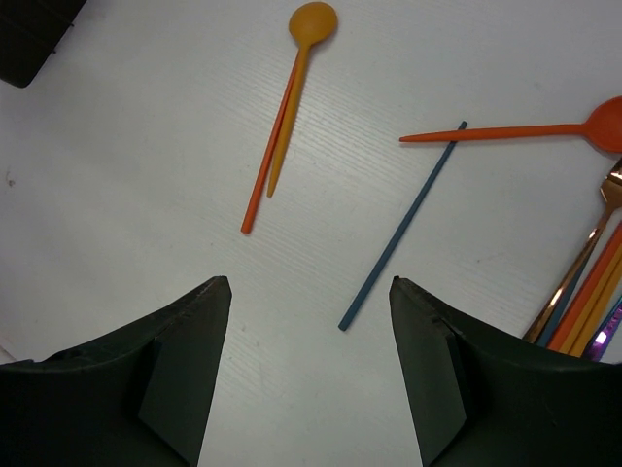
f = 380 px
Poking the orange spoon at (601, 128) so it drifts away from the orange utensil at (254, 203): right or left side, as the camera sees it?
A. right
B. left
B.

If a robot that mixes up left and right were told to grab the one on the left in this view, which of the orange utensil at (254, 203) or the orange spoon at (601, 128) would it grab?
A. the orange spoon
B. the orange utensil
A.

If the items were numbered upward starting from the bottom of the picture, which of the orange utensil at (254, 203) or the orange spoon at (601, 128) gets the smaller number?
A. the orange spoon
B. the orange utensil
B.

